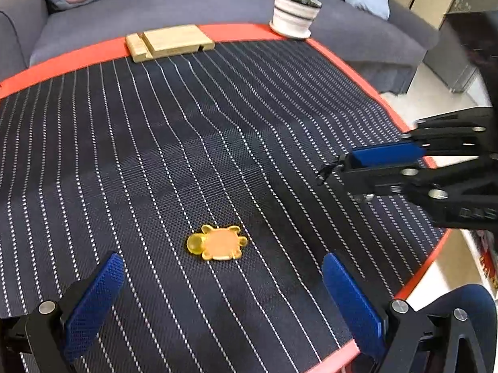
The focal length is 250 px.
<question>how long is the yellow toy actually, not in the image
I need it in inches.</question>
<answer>around 1.8 inches</answer>
